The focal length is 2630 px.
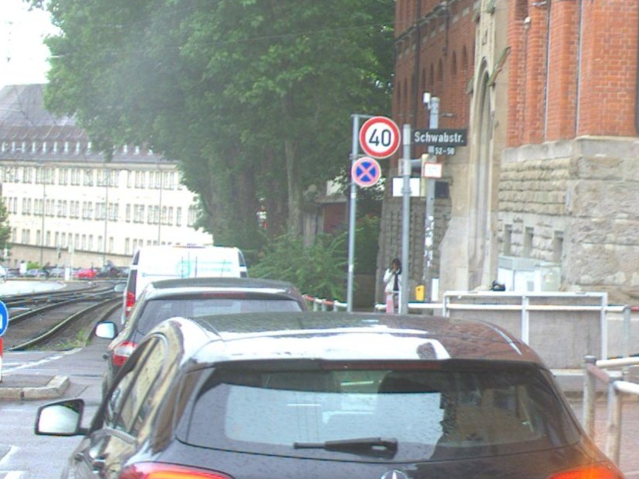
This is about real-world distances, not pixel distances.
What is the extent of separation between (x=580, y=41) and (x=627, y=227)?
17.0 ft

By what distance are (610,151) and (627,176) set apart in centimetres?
42

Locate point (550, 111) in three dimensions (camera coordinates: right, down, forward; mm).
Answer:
(4185, -2308, 47796)

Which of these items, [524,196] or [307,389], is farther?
[524,196]

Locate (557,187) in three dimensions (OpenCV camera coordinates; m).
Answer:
(3.91, -0.86, 43.17)

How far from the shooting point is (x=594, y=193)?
38049 millimetres

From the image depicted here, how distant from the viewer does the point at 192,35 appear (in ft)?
212

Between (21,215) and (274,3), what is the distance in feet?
99.8

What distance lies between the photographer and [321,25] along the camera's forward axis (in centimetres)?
6284

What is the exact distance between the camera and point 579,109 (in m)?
41.5

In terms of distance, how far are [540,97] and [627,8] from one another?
33.1 feet

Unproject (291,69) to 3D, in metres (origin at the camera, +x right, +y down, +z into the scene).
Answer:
(-0.66, -3.88, 61.01)

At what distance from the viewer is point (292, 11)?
62.6m

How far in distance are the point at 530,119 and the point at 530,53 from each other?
1.20 m

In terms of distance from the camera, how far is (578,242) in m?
40.6

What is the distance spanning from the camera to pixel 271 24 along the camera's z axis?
6048 centimetres

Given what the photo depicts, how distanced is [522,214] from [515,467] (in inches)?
1600

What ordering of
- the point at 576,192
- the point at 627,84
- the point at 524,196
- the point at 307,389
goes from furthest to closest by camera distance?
the point at 524,196 → the point at 576,192 → the point at 627,84 → the point at 307,389

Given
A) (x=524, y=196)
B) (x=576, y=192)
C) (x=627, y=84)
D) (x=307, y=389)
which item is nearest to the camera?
(x=307, y=389)

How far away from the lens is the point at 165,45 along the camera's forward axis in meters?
77.2

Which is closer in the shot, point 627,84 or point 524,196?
point 627,84

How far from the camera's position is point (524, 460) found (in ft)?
25.0
